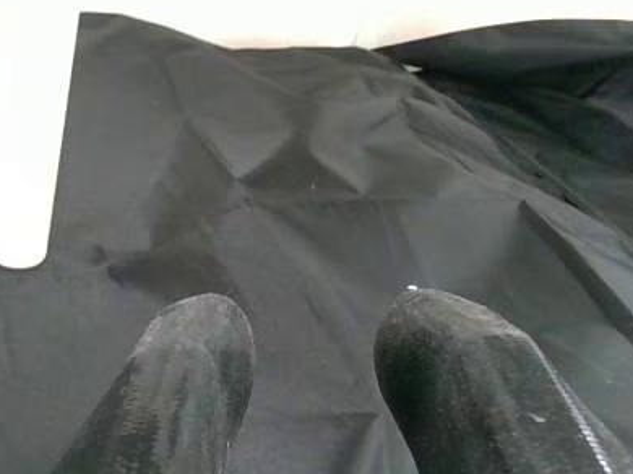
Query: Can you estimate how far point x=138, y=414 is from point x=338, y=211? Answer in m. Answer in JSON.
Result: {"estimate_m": 0.291}
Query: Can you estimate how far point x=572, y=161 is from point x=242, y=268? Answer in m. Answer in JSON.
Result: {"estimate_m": 0.397}
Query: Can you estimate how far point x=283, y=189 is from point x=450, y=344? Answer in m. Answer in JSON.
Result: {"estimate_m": 0.279}
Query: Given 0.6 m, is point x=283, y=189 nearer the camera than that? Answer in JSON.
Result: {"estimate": true}
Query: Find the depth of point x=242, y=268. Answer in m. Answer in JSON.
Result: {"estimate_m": 0.288}
